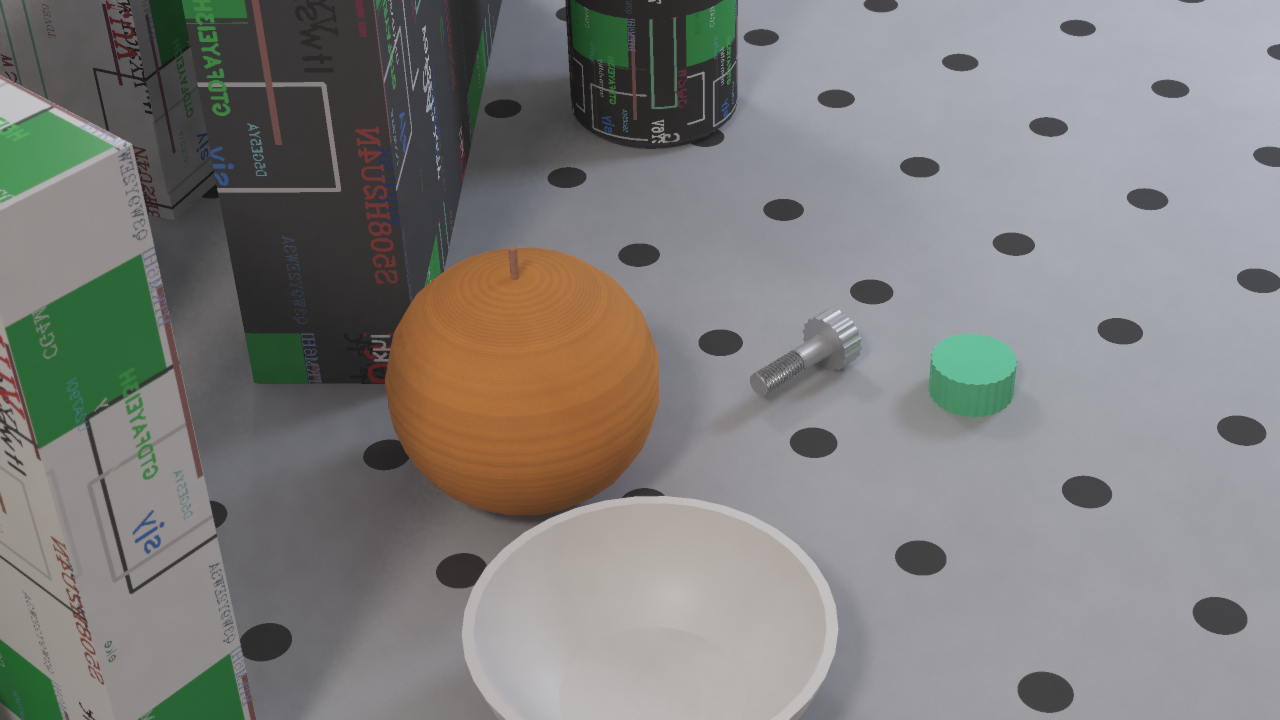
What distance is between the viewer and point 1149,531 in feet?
1.868

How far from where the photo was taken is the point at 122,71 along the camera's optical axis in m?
0.683

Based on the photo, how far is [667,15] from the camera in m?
0.710

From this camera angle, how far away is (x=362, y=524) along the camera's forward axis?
1.907 feet

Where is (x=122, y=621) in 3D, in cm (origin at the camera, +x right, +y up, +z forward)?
(-11.8, -5.9, 44.0)

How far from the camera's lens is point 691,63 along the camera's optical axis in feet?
2.380

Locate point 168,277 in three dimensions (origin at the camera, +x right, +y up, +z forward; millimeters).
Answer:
(-168, 29, 688)

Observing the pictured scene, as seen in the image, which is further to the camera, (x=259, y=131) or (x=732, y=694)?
(x=259, y=131)

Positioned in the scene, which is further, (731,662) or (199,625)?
(731,662)

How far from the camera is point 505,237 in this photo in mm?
703

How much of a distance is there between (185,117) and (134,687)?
309 mm

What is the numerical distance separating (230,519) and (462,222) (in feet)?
0.561

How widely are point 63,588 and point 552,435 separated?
15.2cm

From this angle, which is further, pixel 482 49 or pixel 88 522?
pixel 482 49

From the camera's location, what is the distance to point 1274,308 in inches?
25.80

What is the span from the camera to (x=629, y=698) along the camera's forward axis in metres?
0.517

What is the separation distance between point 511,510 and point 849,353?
132mm
